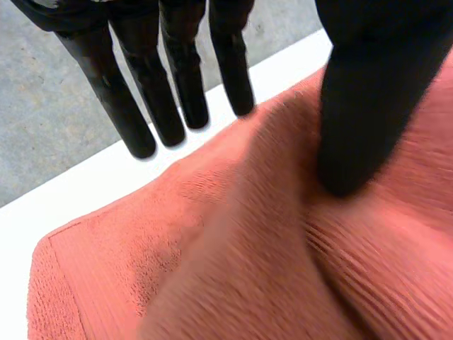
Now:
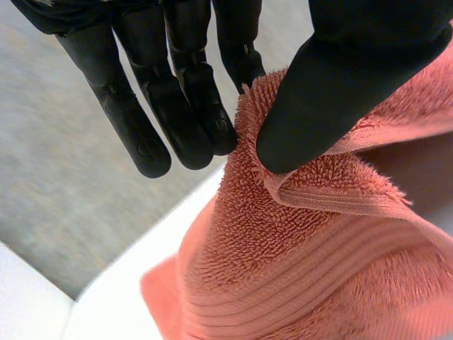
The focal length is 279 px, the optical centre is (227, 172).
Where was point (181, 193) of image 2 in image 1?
[101, 143]
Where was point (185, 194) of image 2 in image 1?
[105, 144]
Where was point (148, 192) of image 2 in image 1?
[61, 134]
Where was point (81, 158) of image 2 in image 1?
out of view
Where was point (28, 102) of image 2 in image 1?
out of view
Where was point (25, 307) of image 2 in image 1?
out of view
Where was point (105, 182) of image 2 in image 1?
[7, 112]
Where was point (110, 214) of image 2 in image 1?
[10, 150]
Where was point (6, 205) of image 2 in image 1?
out of view
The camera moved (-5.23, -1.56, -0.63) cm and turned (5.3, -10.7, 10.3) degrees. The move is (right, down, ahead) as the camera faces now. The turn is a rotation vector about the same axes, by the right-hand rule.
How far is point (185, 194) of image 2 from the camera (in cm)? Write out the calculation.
In image 1: (105, 144)
Lens distortion: small
Corrected for the turn = (105, 144) rotated by (-5.3, 10.7, -10.3) degrees = (162, 187)
Disparity in x = 162 - 185 = -23 px
Pixels from centre = 162 - 227 = -65 px
Depth = (focal length * move right - pixels from centre * move ahead) / disparity = (279 * (-5.23) - (-65) * (-0.63)) / (-23) = (-1459.17 - 40.95) / (-23) = -1500.12 / (-23) = 65.2 cm
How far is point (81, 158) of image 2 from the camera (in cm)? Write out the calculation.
In image 1: out of view, so can't triangulate
Depth ≈ 54.8 cm
